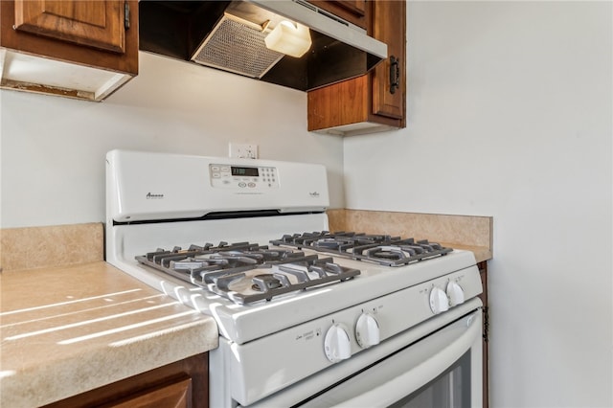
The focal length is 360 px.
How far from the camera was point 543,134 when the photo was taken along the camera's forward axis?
1147 mm

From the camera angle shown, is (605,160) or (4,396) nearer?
(4,396)

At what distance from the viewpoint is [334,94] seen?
151 cm

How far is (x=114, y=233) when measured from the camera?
0.97 meters

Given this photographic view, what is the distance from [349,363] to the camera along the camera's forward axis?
2.14 ft

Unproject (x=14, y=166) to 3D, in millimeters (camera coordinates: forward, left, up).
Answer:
(919, 738, 96)

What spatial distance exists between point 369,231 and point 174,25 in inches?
42.9

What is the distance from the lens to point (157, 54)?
44.9 inches

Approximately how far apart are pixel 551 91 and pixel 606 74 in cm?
14

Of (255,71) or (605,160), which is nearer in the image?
(605,160)

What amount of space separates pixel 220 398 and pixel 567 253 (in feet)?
3.57

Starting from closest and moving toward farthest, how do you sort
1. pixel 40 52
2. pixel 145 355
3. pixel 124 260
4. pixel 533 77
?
pixel 145 355, pixel 40 52, pixel 124 260, pixel 533 77

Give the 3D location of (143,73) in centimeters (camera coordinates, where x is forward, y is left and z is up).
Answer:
(113, 51, 41)

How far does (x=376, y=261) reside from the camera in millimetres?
883

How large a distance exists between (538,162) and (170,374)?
119 cm

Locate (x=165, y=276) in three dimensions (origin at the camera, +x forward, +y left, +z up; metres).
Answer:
(0.76, 0.30, -0.15)

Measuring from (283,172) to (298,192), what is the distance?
3.8 inches

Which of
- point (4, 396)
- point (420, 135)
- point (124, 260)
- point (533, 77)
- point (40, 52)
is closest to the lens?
point (4, 396)

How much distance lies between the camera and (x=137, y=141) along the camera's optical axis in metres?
1.13

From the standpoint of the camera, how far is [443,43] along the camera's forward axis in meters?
1.38

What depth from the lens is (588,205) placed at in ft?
3.50

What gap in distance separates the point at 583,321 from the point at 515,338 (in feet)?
0.68
